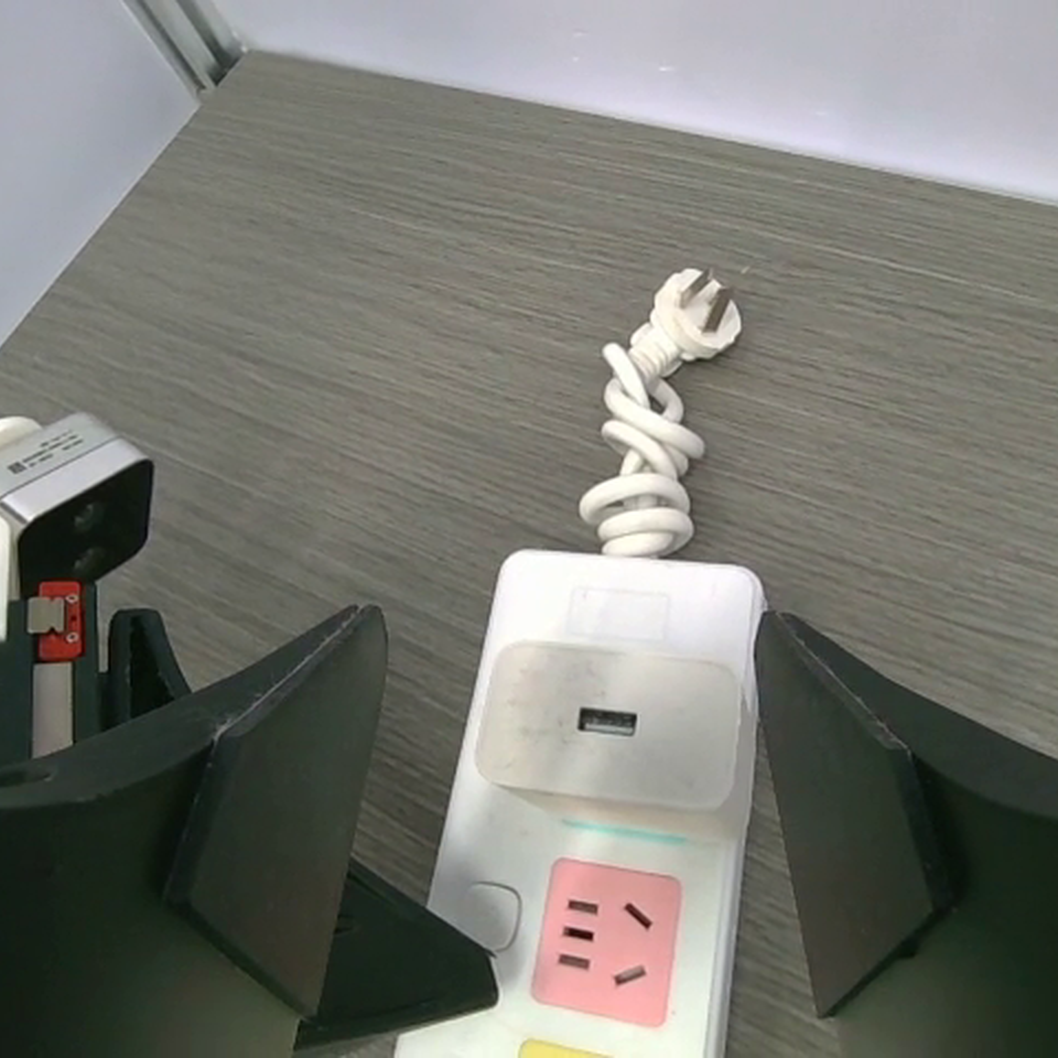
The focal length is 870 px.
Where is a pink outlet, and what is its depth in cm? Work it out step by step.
Location: (611, 915)
Endpoints: (543, 932), (673, 954)
Size in the image = sqrt((673 - 543)**2 + (954 - 932)**2) = 132 px
Real size ~ 3.2 cm
Distance from the camera = focal length * real size / size in the image = 870 * 3.2 / 132 = 21.1 cm
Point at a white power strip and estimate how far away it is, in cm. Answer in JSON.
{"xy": [591, 849], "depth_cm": 21.8}
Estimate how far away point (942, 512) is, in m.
0.266
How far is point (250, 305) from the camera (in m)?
0.370
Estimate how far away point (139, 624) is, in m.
0.196
